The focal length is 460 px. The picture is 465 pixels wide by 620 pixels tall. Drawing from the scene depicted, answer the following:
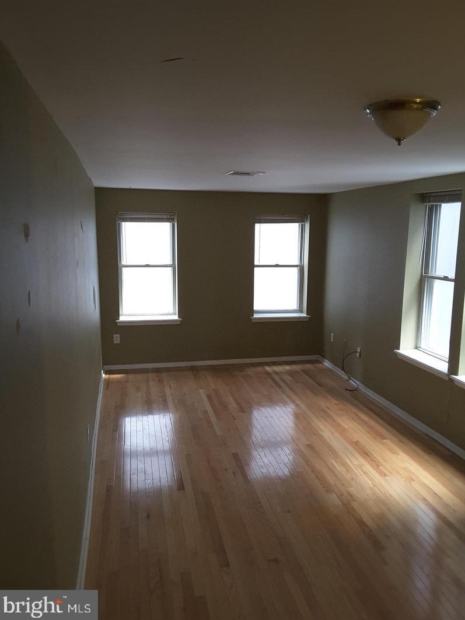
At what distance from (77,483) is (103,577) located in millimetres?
520

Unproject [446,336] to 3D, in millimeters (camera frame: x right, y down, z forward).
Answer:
(1927, 242, 4130)

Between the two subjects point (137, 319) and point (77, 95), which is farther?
point (137, 319)

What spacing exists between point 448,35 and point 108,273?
5.03 meters

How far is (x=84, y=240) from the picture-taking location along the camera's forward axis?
3.50m

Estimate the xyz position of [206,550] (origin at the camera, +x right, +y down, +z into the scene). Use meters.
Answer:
(-0.15, 1.38, 2.64)

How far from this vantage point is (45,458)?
1531mm

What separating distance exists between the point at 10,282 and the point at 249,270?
5026 mm

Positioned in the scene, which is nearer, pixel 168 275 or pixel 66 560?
pixel 66 560

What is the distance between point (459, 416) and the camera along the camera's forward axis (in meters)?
3.75

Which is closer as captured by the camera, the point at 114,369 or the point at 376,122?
the point at 376,122

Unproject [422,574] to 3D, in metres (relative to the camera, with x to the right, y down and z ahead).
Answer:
(1.02, 1.42, 2.46)

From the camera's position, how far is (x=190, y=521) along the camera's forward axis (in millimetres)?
2893

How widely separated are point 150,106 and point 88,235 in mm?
2589

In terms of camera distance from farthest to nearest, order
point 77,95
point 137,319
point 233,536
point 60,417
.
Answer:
point 137,319
point 233,536
point 60,417
point 77,95

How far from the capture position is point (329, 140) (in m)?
2.34

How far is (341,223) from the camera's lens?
576 cm

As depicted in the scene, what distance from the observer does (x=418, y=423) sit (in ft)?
14.1

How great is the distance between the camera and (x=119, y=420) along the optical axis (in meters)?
4.39

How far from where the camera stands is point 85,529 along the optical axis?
8.72 feet

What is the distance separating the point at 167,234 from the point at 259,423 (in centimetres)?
275

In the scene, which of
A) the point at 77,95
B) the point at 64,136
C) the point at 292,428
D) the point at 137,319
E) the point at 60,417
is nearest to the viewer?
the point at 77,95

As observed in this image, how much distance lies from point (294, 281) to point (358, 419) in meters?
2.47
